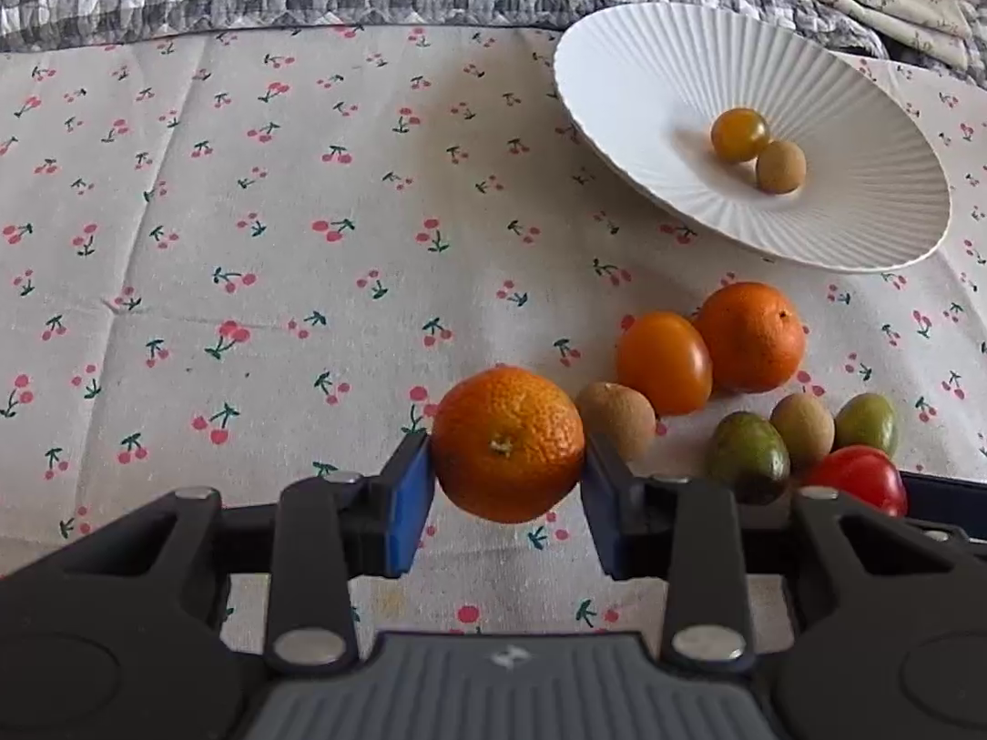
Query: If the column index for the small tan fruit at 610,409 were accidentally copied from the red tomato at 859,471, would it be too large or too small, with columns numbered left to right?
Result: too large
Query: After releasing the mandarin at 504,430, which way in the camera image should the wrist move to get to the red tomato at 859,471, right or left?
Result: right
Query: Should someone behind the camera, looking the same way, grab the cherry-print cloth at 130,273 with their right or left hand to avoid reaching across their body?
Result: left
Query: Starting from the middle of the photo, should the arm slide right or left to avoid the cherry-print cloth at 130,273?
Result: right
